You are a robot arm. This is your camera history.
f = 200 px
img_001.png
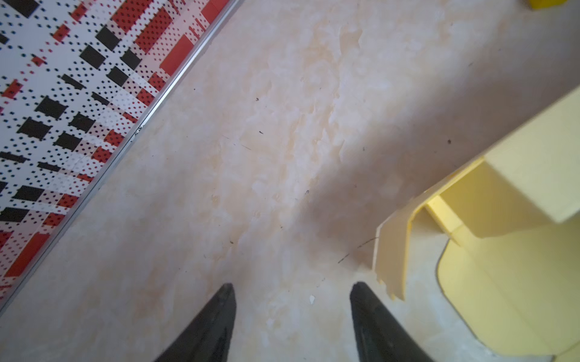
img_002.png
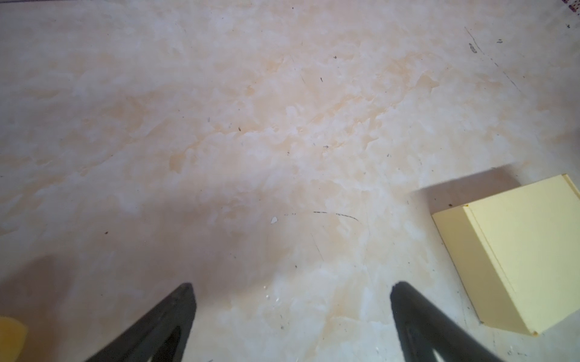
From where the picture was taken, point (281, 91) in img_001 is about 27.1 centimeters away.
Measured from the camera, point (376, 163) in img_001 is 22.0 centimeters away.
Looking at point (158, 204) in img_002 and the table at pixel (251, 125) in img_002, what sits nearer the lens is point (158, 204) in img_002.
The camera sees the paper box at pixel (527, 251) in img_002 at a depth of 18.4 centimeters.
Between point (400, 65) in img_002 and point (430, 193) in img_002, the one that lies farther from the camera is point (400, 65) in img_002.
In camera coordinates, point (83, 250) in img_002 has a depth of 16.7 centimeters.
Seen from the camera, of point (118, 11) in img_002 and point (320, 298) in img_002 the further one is point (118, 11) in img_002.
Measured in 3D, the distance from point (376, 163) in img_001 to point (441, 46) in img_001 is 15.8 centimeters.
